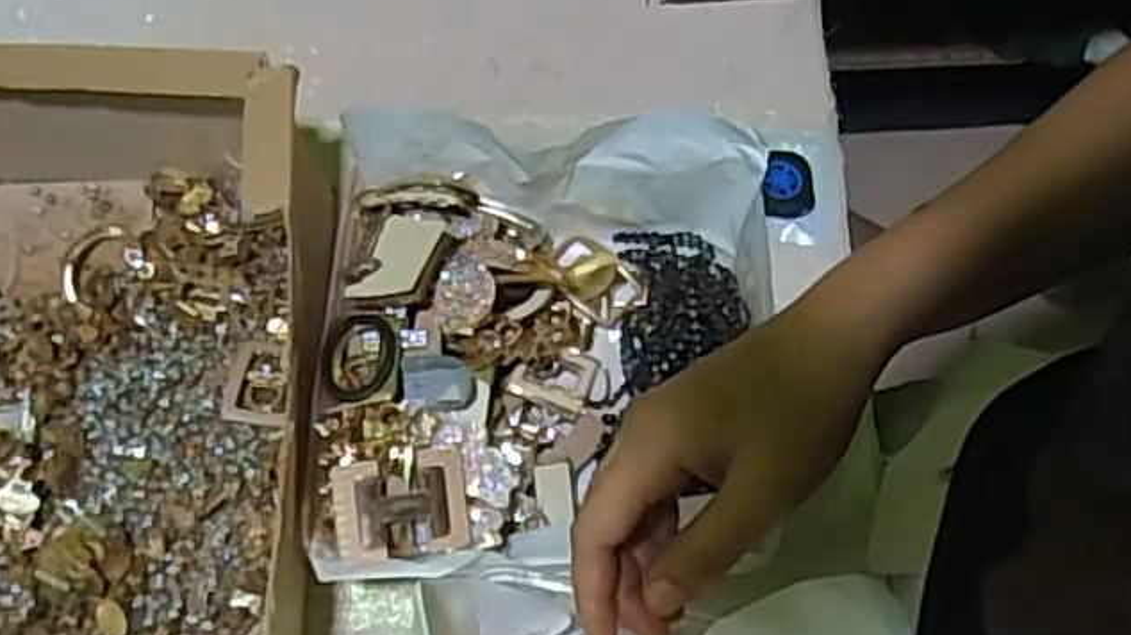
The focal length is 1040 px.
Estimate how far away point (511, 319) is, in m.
0.436
